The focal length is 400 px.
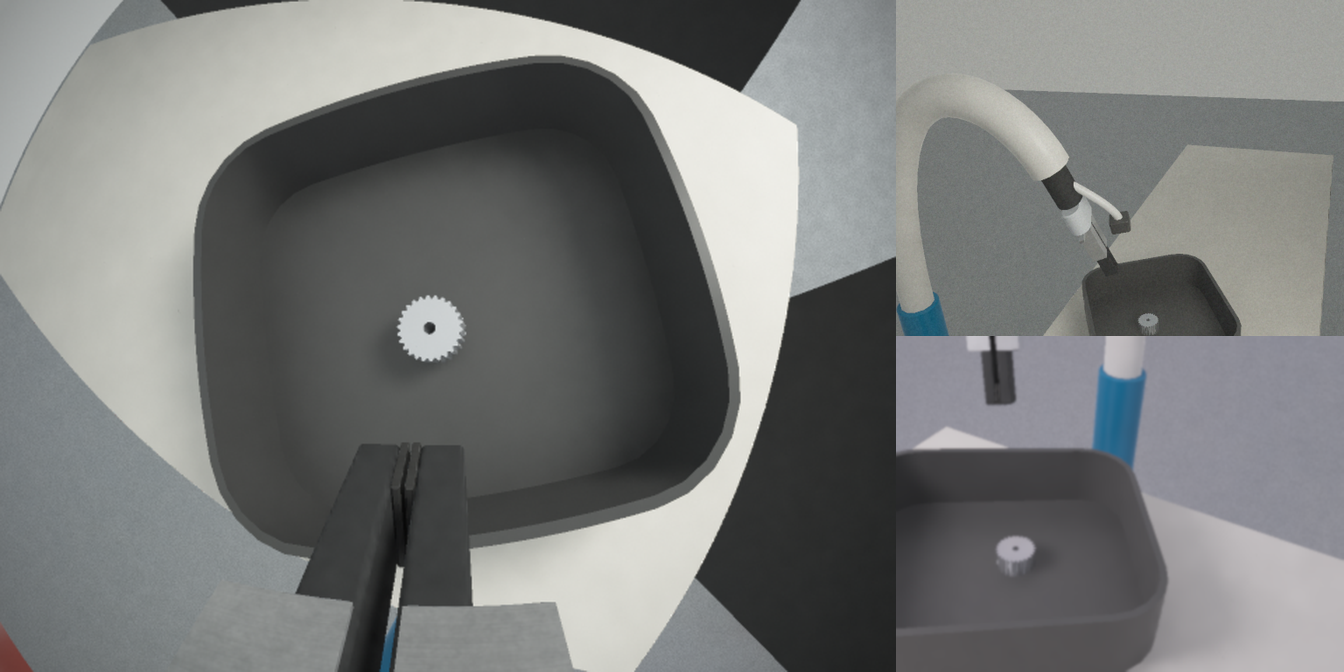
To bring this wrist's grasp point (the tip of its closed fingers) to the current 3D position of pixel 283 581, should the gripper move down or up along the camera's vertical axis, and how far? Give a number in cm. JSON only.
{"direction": "down", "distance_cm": 78.5}

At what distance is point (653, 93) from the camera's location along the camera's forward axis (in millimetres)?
267

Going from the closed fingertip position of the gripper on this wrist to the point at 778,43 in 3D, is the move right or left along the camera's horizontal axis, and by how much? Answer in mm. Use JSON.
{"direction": "right", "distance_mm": 1568}

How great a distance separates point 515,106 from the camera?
24.3cm

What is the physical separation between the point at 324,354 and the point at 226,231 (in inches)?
4.46

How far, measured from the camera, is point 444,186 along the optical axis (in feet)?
0.91

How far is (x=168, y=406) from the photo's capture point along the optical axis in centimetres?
29.4

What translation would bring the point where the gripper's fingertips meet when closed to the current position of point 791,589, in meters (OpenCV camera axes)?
(0.440, 0.280, 0.201)

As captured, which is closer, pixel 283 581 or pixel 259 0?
pixel 259 0

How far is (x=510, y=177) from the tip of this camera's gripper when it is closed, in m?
0.24

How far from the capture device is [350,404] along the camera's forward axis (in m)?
0.27

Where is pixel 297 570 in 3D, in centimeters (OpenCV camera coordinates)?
(-49.0, 76.3, 109.0)

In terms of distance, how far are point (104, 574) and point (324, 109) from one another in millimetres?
2321

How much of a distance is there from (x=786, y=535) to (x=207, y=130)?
866mm

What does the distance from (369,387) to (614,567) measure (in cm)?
21.2

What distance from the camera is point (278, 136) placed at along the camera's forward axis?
226 millimetres

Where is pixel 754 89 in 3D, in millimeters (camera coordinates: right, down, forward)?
(1243, -1000, 1065)

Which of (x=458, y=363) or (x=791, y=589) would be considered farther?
(x=791, y=589)

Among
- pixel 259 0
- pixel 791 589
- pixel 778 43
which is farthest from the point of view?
pixel 778 43

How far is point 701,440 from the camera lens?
0.589 feet

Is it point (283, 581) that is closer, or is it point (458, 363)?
point (458, 363)

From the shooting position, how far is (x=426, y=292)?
0.27 meters

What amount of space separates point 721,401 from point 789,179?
0.24 metres

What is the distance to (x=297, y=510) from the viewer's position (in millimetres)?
234

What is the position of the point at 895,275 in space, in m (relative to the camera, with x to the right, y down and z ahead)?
(0.586, -0.080, 0.283)

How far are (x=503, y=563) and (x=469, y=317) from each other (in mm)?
169

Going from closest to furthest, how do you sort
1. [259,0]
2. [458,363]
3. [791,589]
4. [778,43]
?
[458,363], [791,589], [259,0], [778,43]
